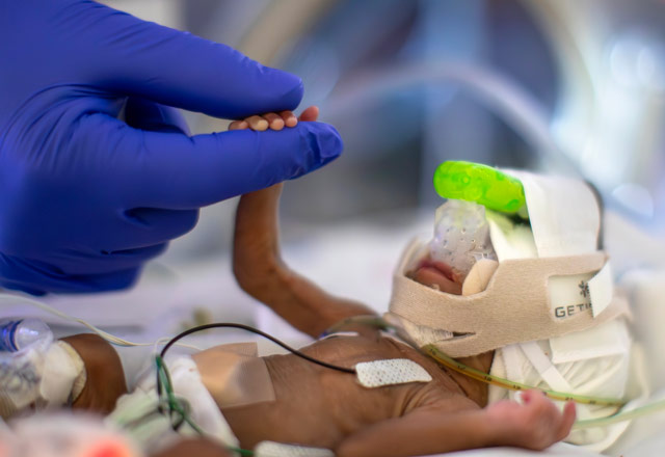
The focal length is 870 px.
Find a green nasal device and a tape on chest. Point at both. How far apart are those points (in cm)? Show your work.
Green nasal device: pixel (480, 186), depth ≈ 33.9 cm
Tape on chest: pixel (391, 373), depth ≈ 32.6 cm
Gap across the image ≈ 7.9 cm
Depth gap = 33.9 - 32.6 = 1.3 cm
Straight-line distance = √(gap across the image² + depth gap²) = √(7.9² + 1.3²) = 8.0 cm
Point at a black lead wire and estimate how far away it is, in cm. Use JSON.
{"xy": [250, 330], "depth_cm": 33.7}
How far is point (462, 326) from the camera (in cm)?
33.4
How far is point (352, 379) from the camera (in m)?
0.33
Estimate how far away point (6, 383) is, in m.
0.30
